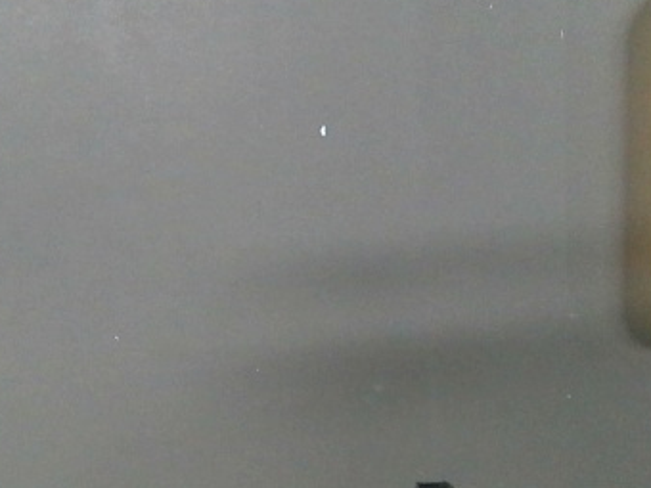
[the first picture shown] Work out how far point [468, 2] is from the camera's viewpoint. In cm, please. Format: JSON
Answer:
{"value_cm": 52.9}
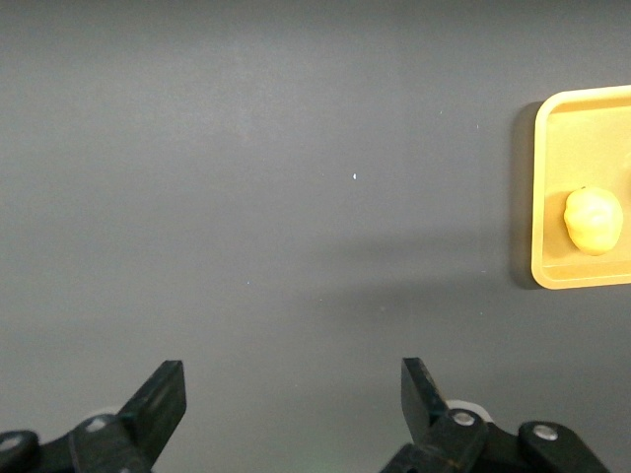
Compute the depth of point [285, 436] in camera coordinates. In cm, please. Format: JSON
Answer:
{"value_cm": 62.7}
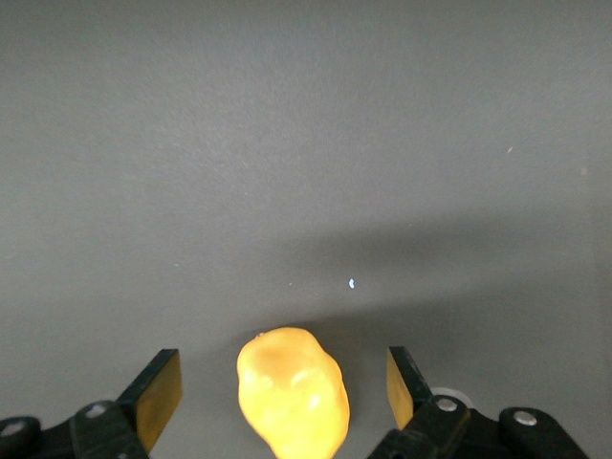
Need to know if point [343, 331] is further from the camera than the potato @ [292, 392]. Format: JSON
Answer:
{"value": true}
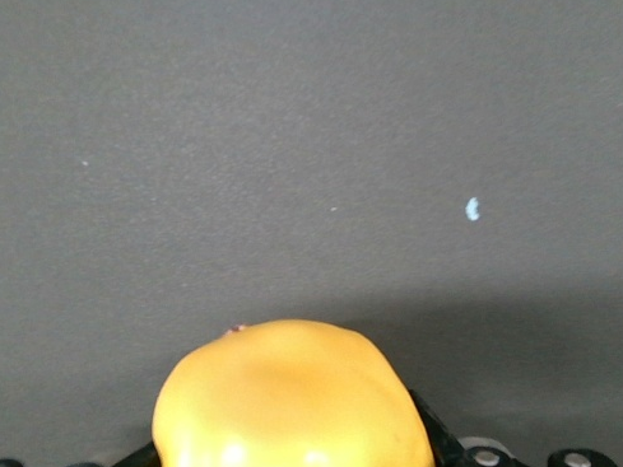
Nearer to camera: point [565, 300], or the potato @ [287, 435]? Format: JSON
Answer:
{"value": "potato @ [287, 435]"}
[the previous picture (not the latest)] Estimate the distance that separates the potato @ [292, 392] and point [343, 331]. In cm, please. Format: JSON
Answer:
{"value_cm": 6.7}
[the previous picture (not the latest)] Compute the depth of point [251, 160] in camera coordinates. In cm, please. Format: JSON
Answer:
{"value_cm": 26.3}
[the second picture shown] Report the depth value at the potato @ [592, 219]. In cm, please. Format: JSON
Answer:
{"value_cm": 48.8}
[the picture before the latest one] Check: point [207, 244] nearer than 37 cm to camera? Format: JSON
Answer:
{"value": true}
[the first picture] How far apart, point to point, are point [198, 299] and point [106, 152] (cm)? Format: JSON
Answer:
{"value_cm": 12.9}
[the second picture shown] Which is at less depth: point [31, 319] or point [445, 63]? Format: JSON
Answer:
{"value": "point [445, 63]"}
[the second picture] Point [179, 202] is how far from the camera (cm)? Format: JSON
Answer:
{"value_cm": 54.5}
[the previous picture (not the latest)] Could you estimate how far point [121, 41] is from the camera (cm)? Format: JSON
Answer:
{"value_cm": 25.7}
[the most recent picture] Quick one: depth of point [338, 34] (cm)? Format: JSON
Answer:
{"value_cm": 16.3}
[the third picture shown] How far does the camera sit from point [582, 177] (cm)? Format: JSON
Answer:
{"value_cm": 25.7}
